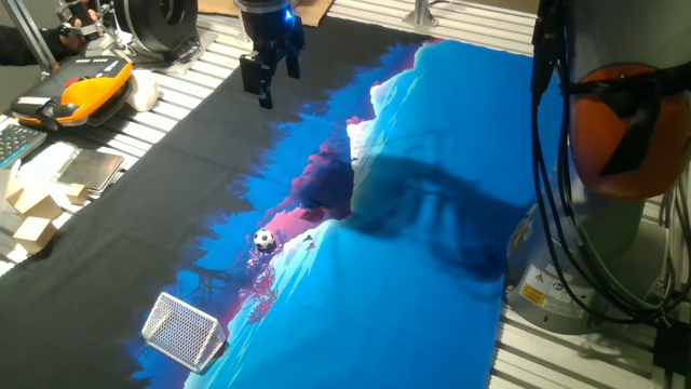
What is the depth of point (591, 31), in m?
0.461
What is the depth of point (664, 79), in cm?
44.0
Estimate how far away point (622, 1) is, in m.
0.430
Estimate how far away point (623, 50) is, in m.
0.446
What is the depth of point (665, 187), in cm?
47.5
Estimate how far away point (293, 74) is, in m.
0.853
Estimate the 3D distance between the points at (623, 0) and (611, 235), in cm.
31.9
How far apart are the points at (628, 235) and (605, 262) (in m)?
0.045
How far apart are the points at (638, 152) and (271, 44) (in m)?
0.510
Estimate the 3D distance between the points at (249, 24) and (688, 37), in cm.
52.7
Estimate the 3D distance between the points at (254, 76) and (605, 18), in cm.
46.5
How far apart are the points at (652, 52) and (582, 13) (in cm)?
7.1
